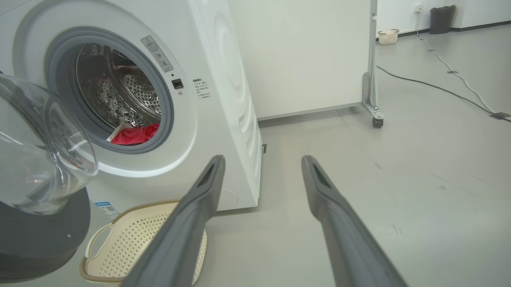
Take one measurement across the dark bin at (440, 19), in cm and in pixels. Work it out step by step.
Real span ≈ 23.3 cm
Opposite edges: (430, 19), (452, 20)
Apparent span = sqrt((452 - 430)^2 + (20 - 19)^2) = 22 px
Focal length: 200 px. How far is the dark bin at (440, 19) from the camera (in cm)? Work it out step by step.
Depth = focal length * real span / apparent span = 200 * 23.3 / 22 = 211.8 cm
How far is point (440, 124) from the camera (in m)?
0.795
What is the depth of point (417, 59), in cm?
151.0
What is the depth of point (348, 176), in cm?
68.3
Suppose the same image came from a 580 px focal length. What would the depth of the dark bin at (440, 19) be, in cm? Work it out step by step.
Depth = focal length * real span / apparent span = 580 * 23.3 / 22 = 614.3 cm
